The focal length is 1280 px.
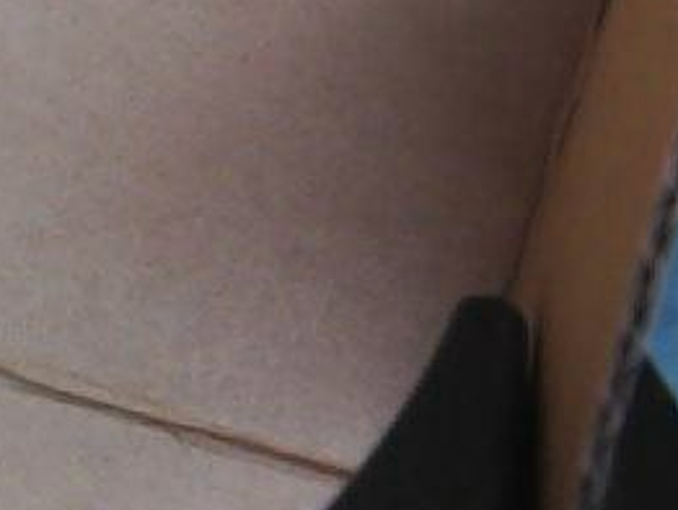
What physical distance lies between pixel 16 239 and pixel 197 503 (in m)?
0.04

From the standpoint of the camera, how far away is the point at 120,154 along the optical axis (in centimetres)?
16.5

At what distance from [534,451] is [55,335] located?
8.5cm

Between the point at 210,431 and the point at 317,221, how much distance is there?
0.03m

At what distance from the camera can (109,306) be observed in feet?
0.57

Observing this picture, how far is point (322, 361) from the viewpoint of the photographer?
0.17 meters

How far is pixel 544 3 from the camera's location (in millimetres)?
151

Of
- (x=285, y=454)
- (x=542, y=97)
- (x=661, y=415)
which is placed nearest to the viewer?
(x=661, y=415)

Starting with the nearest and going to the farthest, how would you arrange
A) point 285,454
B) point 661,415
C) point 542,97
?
point 661,415 → point 542,97 → point 285,454

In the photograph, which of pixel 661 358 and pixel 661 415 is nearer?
pixel 661 415

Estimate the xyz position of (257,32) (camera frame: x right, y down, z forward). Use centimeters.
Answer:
(-1.0, -2.7, 15.8)

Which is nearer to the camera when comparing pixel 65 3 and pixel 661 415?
pixel 661 415

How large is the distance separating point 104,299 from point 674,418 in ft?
0.31

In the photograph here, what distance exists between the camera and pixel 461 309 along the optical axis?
0.12 metres

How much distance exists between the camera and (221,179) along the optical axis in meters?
0.17

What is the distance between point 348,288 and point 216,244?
0.058 feet

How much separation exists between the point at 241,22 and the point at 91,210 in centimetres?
3.1

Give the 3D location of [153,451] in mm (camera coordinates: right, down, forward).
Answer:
(-23, 25, 178)

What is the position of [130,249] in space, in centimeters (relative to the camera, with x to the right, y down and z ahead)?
(-2.6, -0.1, 16.9)

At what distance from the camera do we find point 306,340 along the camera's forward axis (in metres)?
0.17

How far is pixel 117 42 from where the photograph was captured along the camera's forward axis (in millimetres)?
161

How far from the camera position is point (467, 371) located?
0.10 m
